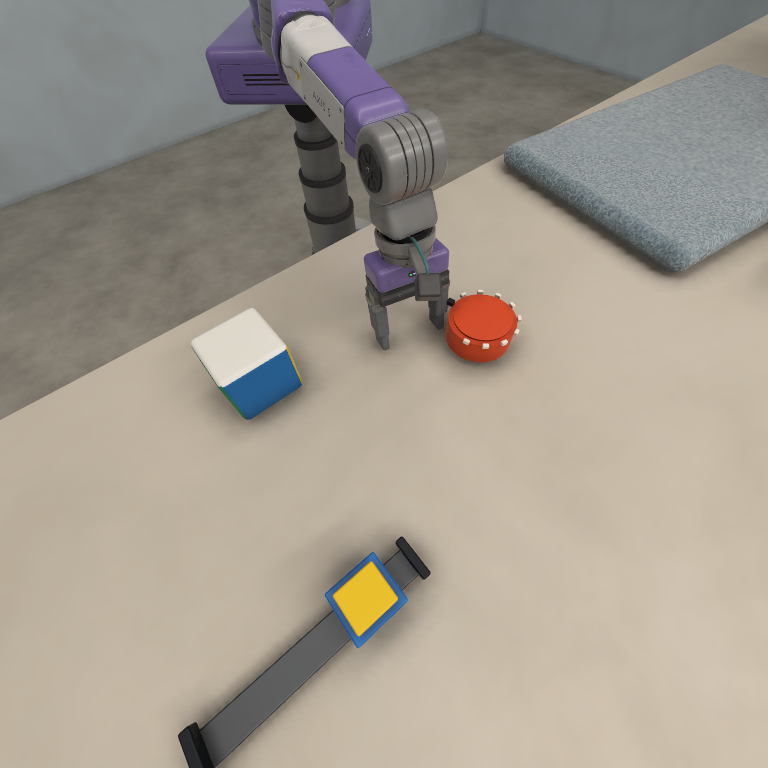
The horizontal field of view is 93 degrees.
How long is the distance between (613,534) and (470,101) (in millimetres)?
3393

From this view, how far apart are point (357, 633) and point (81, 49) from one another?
10.618 feet

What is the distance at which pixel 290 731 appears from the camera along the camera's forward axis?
0.315m

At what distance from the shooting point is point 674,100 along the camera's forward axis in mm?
797

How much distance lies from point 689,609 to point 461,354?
352 mm

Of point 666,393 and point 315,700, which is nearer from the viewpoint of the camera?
point 315,700

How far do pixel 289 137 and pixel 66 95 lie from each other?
1287 millimetres

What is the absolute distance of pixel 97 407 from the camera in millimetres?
494

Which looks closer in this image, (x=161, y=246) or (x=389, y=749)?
(x=389, y=749)

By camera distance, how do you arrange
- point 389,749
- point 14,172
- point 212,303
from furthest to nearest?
point 14,172 > point 212,303 > point 389,749

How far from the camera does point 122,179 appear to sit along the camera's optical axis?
2.403 metres

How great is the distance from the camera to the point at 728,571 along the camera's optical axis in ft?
1.198

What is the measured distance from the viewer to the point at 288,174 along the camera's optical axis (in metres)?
2.358

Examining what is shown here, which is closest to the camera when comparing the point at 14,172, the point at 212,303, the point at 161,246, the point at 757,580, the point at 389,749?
the point at 389,749

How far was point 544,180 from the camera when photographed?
68.8cm

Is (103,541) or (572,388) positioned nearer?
(103,541)

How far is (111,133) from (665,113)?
3065 mm

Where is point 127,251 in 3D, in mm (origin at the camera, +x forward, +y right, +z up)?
(2008, -1419, 733)

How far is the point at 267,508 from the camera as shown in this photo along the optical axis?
415 millimetres

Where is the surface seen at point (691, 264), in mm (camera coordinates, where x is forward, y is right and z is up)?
(559, 474, 184)

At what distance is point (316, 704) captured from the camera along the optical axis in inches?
12.74

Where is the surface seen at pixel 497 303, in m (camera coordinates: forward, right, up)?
(0.501, 0.157, 0.111)

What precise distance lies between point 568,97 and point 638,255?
121.78 inches
